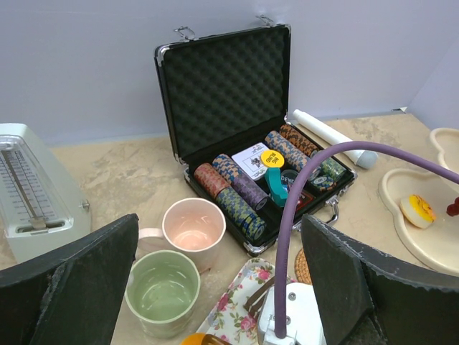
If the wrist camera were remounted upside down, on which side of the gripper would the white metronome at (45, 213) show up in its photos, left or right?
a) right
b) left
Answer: a
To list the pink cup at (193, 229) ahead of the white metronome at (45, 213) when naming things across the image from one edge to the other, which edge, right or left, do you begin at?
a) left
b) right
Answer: b
